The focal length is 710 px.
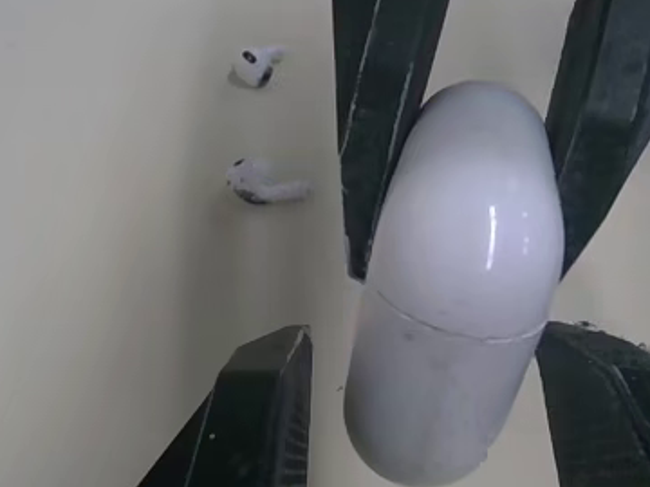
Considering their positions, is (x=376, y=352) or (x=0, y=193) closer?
(x=376, y=352)

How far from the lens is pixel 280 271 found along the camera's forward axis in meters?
0.233

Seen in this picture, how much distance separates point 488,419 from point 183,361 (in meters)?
0.147

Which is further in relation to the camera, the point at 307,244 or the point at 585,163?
the point at 307,244

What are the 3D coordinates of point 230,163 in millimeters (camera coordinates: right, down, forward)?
(-34, -29, 265)

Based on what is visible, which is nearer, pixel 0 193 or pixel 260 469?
pixel 260 469

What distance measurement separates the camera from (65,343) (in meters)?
0.213

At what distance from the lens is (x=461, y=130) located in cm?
7.7

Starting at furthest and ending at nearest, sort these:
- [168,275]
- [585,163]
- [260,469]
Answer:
[168,275]
[585,163]
[260,469]

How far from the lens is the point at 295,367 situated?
0.071 metres

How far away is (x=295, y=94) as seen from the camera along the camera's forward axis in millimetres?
293

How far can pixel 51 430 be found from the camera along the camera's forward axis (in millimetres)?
194

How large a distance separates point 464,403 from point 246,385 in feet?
0.074

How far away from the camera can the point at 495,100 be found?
0.272 feet

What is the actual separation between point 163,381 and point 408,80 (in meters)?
0.138

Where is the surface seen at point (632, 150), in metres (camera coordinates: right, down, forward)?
(0.039, -0.012, 0.089)

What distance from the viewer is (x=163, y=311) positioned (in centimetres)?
22.1

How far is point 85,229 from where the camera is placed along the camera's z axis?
0.243 meters

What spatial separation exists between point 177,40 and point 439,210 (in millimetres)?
268

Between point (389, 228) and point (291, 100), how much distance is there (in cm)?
22.4

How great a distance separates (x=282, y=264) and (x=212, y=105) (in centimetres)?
8.5

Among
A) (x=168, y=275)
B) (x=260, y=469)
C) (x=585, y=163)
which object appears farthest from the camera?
(x=168, y=275)

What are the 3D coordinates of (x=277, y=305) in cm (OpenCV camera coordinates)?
(-1.5, 2.0, 22.4)
